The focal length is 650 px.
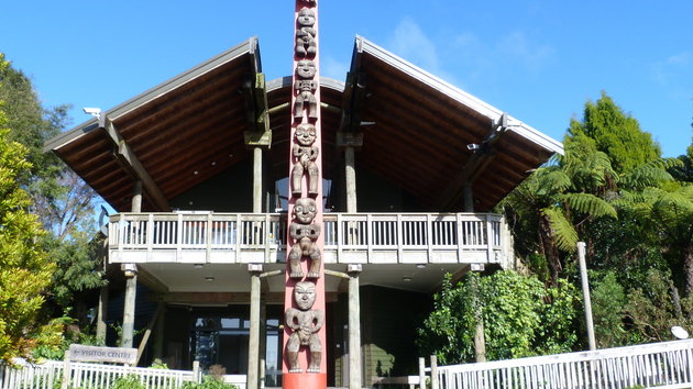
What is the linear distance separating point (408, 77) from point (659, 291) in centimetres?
890

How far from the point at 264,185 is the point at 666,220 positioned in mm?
12105

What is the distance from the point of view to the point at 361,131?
1794 centimetres

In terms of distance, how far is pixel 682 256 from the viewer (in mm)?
20175

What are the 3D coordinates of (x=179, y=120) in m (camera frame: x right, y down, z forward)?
(-4.39, -1.96, 16.90)

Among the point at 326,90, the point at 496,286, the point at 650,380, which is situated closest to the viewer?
the point at 650,380

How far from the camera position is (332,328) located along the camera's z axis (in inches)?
810

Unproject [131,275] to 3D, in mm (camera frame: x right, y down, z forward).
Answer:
(-5165, 1940, 15434)

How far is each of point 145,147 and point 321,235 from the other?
5613mm

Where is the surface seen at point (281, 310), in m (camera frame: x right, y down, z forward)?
(-2.14, 3.78, 21.14)

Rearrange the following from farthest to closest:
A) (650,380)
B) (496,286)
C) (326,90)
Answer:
(326,90) > (496,286) > (650,380)

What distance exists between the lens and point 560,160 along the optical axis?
21499 millimetres

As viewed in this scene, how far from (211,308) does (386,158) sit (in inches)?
300

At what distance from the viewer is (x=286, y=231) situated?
16.2 m

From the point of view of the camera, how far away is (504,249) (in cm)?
1588

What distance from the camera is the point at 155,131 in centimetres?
1647

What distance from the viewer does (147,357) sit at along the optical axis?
20.6 meters

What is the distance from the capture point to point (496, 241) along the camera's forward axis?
1598cm

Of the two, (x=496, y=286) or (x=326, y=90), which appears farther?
(x=326, y=90)

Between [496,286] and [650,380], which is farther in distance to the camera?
[496,286]

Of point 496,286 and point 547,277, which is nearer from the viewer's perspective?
point 496,286

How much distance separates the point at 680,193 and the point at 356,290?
424 inches

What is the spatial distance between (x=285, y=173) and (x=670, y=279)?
12.0 m
